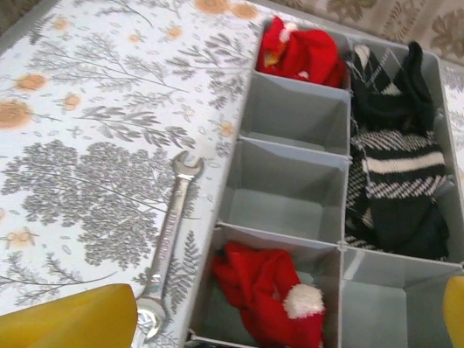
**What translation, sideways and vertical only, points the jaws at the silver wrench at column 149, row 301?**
left: 9.6 cm, down: 11.5 cm

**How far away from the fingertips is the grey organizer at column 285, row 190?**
around 18.6 cm

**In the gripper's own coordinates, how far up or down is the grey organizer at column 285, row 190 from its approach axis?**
down: 6.3 cm

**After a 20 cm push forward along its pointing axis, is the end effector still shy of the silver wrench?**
no

